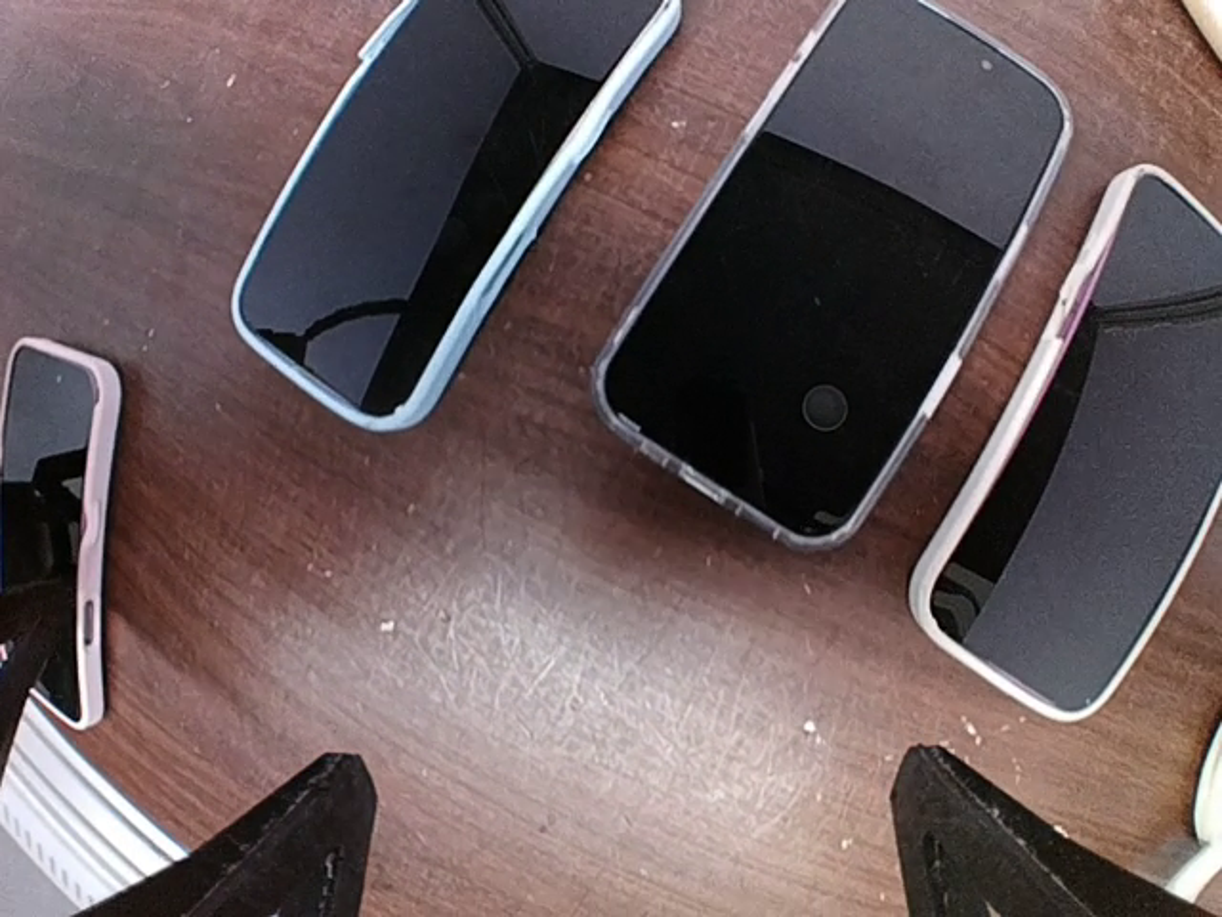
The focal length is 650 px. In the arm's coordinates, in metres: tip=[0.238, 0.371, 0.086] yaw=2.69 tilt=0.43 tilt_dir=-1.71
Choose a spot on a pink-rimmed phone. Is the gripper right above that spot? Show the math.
Pink-rimmed phone: pixel (62, 392)
Spot straight below the gripper: (668, 660)
Gap right in the image ≈ -0.215 m
Gap up in the image ≈ 0.080 m
Image right, in the arm's axes = (cos(yaw), sin(yaw)) = (cos(2.69), sin(2.69)) = (-0.900, 0.436)
Image up, in the arm's axes = (-sin(yaw), cos(yaw)) = (-0.436, -0.900)
Move = gap right × image right + gap up × image up = -0.215 × (-0.900, 0.436) + 0.080 × (-0.436, -0.900) = (0.159, -0.166) m
Goal = tip + move = (0.238, 0.371) + (0.159, -0.166) = (0.397, 0.205) m
Distance to move = √(0.159² + (-0.166)²) = 0.230 m
Lined up (within 0.02 m)? 0.230 ≥ 0.02, so no
